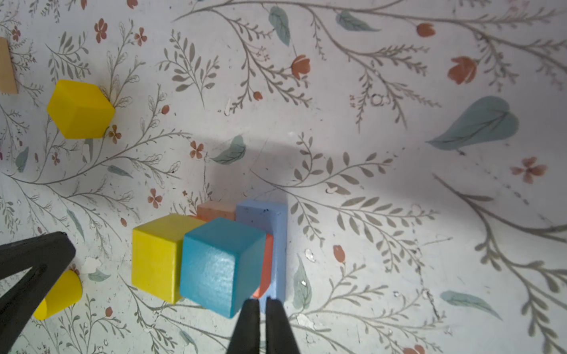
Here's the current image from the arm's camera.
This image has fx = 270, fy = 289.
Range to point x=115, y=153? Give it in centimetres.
21.2 centimetres.
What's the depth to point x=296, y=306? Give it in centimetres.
17.1 centimetres.
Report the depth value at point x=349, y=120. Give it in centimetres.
14.7 centimetres.
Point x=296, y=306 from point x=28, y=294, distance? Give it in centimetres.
15.2 centimetres.
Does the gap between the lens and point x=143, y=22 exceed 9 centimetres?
Yes.
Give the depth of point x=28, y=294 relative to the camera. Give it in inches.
5.5 inches.
